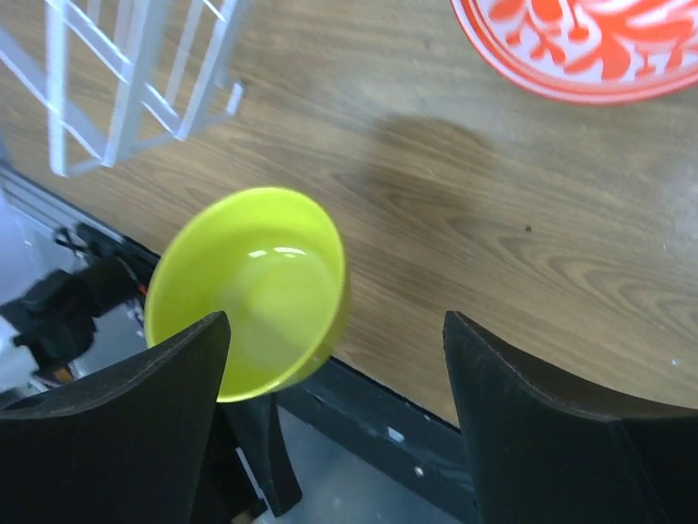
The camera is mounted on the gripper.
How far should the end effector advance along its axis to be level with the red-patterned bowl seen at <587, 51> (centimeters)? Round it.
8 cm ahead.

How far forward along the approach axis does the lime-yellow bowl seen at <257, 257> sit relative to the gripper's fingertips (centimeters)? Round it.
9 cm forward.

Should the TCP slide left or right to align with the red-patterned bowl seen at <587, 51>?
Right for the red-patterned bowl seen at <587, 51>.

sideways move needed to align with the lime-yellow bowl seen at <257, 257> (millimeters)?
Probably 49 mm left.

